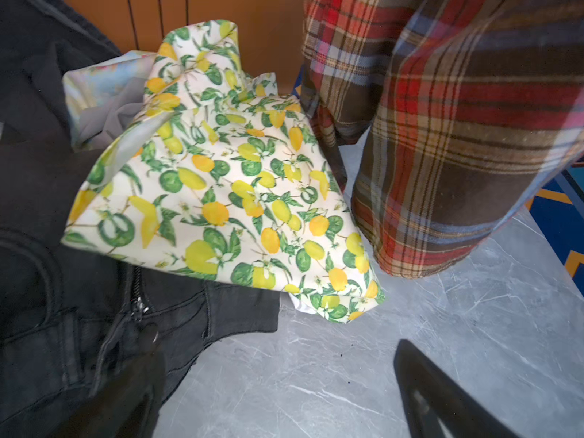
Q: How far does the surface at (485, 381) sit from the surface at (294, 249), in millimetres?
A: Roughly 378 millimetres.
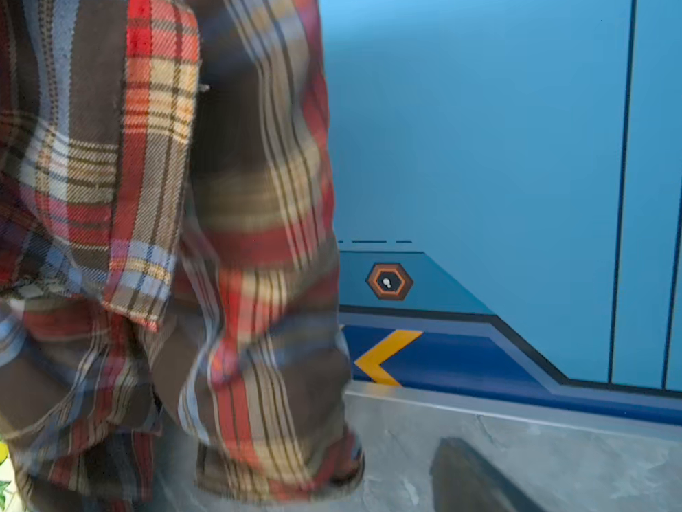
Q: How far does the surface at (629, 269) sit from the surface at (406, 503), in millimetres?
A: Roughly 269 millimetres.
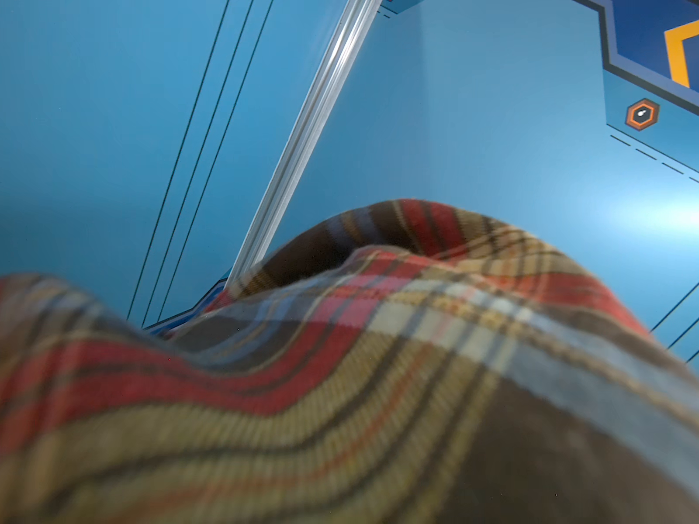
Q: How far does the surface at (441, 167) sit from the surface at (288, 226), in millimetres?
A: Roughly 379 millimetres.
